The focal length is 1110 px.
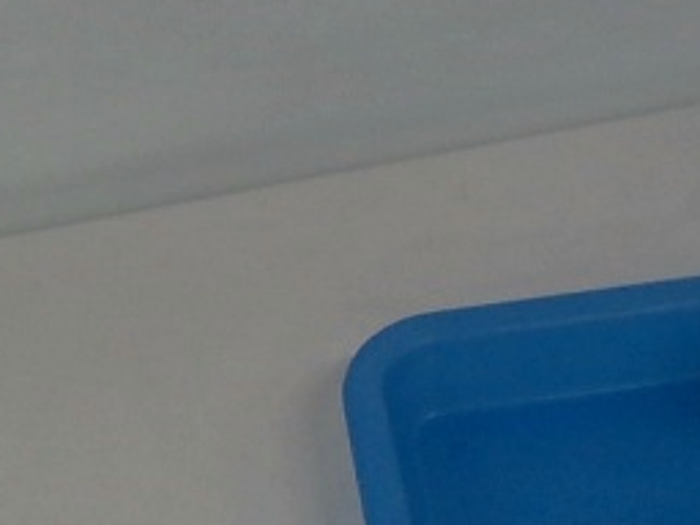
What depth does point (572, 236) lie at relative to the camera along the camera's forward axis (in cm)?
46.6

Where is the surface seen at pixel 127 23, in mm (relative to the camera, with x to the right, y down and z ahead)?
(-95, -101, 474)

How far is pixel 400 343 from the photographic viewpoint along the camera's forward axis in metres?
0.379

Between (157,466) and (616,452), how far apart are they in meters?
0.158

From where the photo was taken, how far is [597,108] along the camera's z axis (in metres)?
0.541

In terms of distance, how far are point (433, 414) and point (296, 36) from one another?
0.191m

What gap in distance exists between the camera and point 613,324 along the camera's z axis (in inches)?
15.21

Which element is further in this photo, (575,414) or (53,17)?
(53,17)

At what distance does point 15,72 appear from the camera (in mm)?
472

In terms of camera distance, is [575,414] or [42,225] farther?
[42,225]

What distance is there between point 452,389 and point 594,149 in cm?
17.1

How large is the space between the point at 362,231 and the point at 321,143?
0.208 feet

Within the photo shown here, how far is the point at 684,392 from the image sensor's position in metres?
0.395

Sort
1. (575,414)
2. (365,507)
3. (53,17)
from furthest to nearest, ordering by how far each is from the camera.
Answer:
(53,17)
(575,414)
(365,507)

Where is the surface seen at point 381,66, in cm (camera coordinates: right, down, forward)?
(1.3, -8.6, 50.9)

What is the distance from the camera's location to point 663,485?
0.366 meters

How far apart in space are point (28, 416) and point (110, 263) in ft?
0.287

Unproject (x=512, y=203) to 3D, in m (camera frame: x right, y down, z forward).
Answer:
(0.068, -0.024, 0.485)

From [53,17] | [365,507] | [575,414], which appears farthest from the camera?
[53,17]

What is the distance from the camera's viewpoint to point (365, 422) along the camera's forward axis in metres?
0.353

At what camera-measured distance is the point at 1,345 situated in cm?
43.0

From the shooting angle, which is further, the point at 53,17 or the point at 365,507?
the point at 53,17

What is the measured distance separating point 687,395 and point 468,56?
19.6 centimetres
